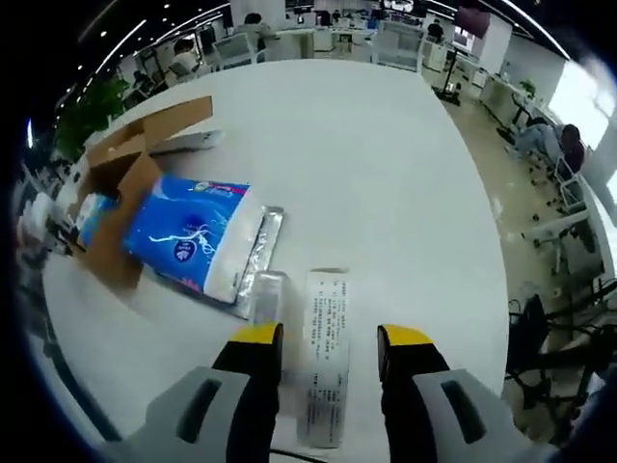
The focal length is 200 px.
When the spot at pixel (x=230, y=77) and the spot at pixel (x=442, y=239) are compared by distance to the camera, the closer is the spot at pixel (x=442, y=239).
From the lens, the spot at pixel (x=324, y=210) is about 8.6 inches away.
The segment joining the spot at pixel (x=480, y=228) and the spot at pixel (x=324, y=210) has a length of 8.1 inches.
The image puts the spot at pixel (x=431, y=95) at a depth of 16.1 inches.
